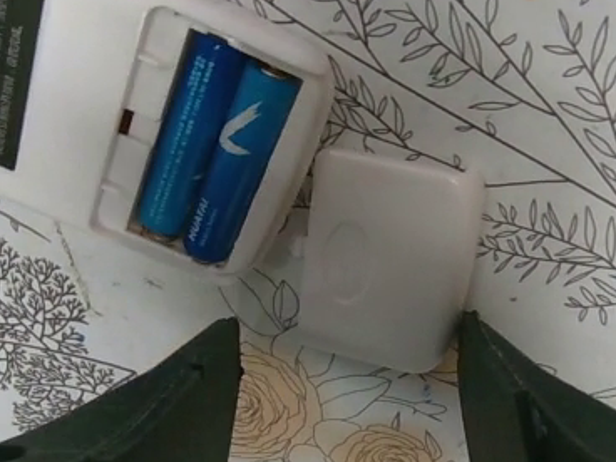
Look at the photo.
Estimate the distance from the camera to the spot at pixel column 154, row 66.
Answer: 121mm
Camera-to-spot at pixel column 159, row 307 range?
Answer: 163mm
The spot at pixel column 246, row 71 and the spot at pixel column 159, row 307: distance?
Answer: 68mm
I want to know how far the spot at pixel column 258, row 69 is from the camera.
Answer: 119mm
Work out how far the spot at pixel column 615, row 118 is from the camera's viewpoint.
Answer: 121mm
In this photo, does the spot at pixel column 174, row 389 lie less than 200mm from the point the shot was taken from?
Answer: Yes
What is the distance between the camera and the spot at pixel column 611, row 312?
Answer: 139mm
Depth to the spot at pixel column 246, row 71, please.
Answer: 120mm
